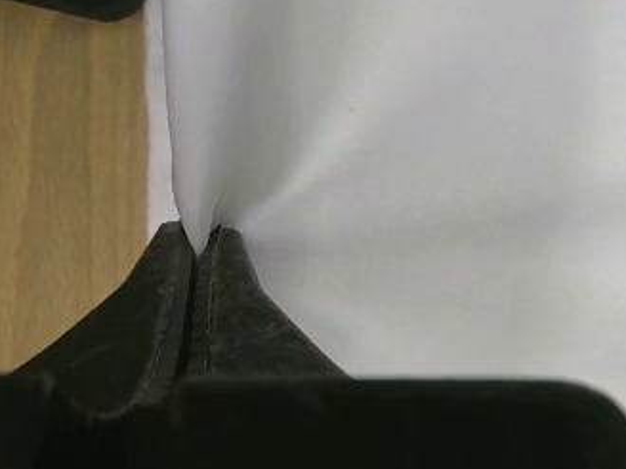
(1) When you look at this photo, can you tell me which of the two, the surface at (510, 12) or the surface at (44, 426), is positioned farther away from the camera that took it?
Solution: The surface at (510, 12).
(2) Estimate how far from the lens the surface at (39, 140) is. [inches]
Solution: 8 inches.
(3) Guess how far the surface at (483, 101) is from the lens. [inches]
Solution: 8 inches.
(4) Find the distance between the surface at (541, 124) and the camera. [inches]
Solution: 8 inches.
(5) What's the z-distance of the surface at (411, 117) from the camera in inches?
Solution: 8 inches.
